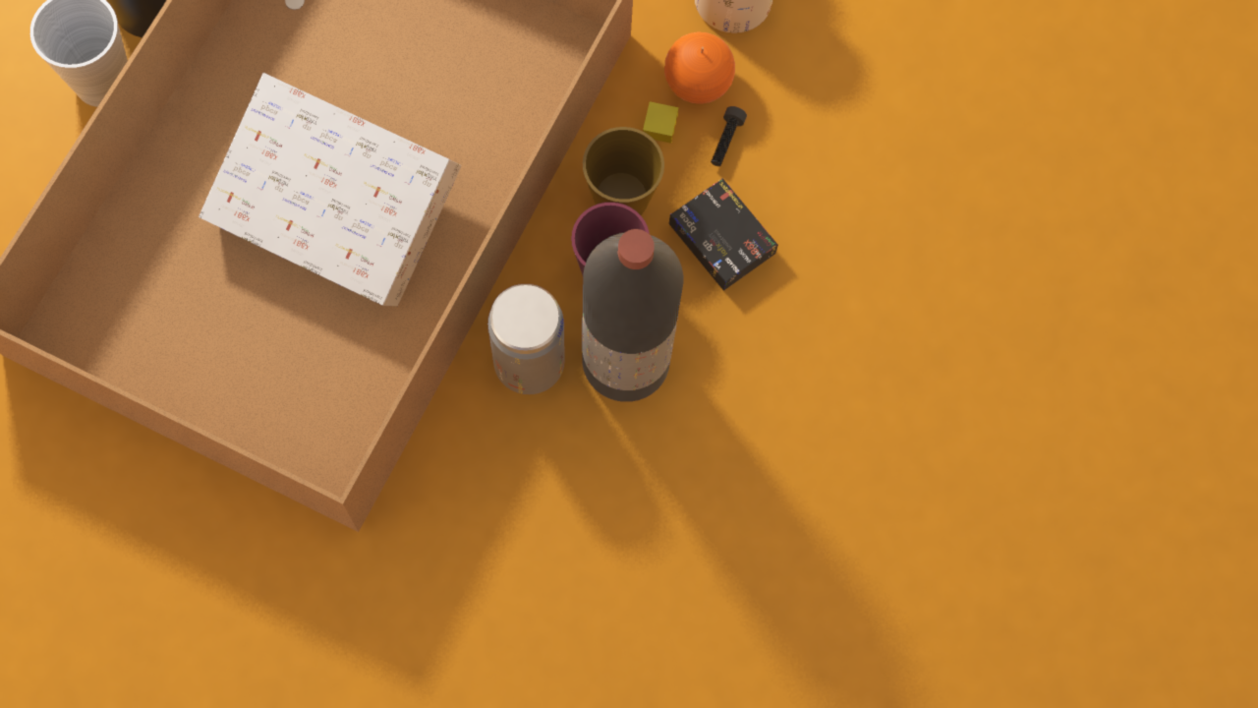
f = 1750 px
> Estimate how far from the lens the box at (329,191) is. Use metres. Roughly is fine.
1.7 m
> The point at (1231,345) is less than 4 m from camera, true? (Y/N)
Y
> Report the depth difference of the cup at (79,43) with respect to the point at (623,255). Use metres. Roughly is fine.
0.3 m
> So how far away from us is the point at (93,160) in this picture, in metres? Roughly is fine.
1.7 m
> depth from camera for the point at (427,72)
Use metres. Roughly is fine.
1.8 m
